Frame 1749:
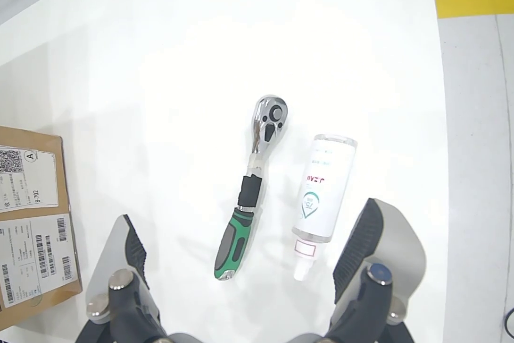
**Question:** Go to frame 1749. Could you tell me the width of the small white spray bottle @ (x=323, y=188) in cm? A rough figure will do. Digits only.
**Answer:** 4

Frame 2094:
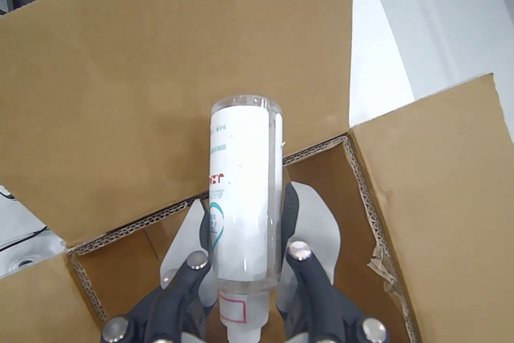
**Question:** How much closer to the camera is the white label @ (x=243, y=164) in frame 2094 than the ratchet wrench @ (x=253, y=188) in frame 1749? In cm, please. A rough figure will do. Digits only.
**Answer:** 13

